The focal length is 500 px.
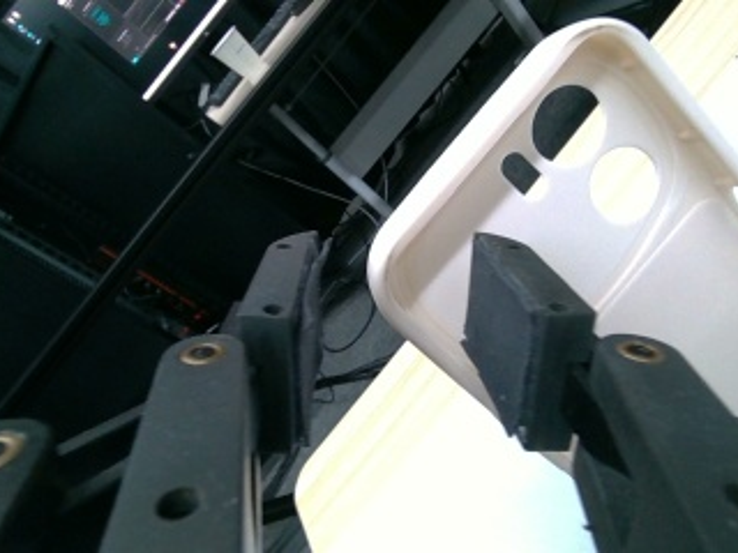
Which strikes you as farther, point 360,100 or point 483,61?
point 483,61

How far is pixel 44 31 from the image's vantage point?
1176 mm

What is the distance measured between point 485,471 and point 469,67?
2.084 m

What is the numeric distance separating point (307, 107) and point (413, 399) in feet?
4.432

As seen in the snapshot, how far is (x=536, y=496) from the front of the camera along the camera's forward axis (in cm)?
23.0

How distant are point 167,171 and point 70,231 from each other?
40.8 centimetres

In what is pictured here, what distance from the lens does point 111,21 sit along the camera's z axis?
3.982 feet

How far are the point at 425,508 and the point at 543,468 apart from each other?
0.231 feet

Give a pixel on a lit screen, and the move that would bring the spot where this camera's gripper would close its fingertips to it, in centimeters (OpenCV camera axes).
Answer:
(114, 26), offset (-63.8, -62.0, 110.7)

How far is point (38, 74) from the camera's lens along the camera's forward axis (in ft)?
3.957

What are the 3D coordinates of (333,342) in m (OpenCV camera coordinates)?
(-0.117, 0.214, 1.631)

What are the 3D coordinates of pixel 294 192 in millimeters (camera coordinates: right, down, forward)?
(-255, -286, 1700)

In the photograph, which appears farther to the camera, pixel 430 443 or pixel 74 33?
pixel 74 33

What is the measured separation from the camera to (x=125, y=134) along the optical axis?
131.8cm

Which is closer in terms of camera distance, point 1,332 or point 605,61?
point 605,61

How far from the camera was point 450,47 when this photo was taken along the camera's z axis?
61.81 inches

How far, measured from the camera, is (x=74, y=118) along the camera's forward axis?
4.237 feet

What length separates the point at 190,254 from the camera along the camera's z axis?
5.442 ft
